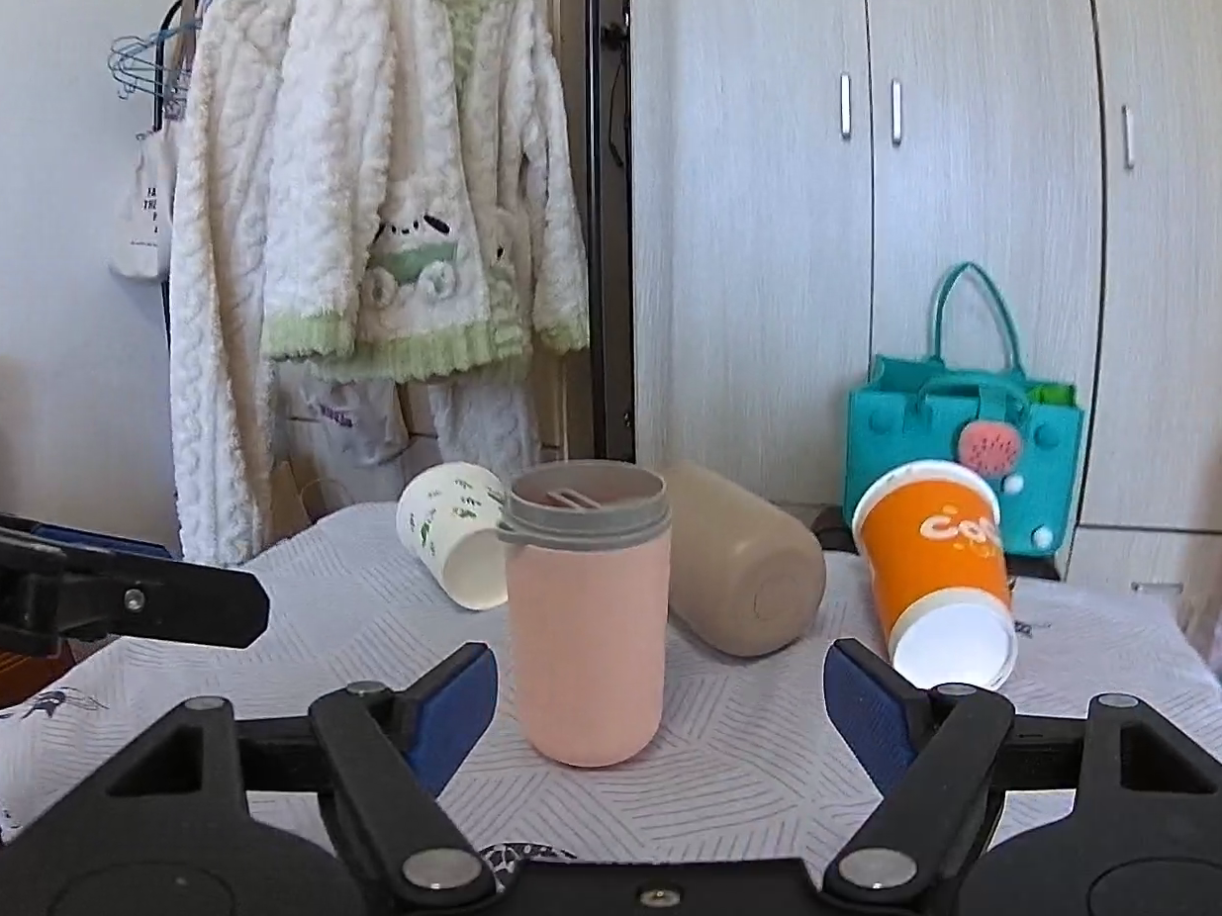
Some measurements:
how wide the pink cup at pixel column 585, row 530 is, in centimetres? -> 5.9 cm
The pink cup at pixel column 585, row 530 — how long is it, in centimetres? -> 12.1 cm
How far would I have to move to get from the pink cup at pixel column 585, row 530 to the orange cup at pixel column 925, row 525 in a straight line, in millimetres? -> 200 mm
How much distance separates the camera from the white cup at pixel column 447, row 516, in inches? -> 16.1 in
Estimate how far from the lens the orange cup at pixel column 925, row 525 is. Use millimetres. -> 361 mm
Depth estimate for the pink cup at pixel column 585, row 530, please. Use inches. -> 9.6 in
